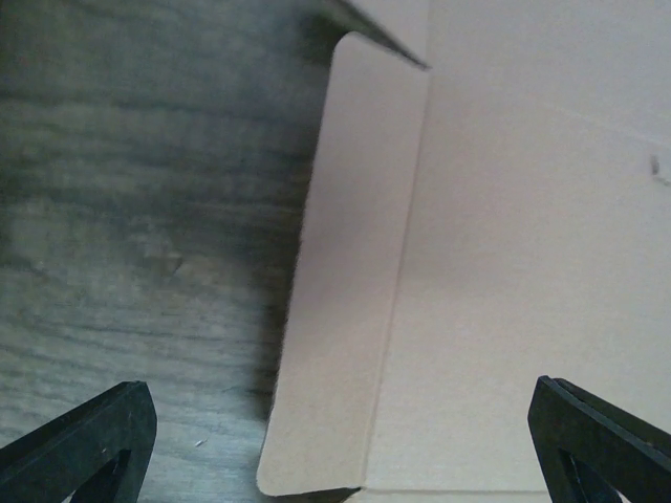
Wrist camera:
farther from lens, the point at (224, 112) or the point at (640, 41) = The point at (640, 41).
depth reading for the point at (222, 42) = 16.0 cm.
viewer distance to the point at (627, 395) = 21.4 cm.
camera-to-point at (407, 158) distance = 18.1 cm.
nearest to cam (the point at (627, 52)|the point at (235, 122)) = The point at (235, 122).
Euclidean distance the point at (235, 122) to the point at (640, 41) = 22.1 cm.
